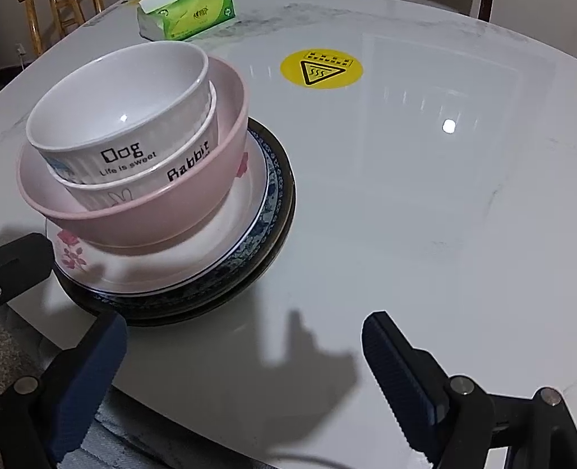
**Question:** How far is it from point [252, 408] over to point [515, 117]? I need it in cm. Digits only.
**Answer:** 39.1

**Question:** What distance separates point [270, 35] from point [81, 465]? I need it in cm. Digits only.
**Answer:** 53.4

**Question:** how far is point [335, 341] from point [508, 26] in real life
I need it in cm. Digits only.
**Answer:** 126.8

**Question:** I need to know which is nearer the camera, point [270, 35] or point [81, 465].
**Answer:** point [81, 465]

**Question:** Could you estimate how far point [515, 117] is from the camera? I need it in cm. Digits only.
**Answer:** 31.9

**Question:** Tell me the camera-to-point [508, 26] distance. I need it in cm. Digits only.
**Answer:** 85.9

